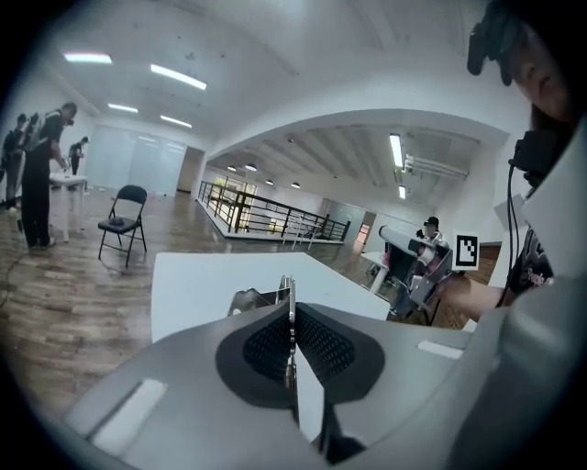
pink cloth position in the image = No pink cloth in this image.
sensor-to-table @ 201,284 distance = 361mm.
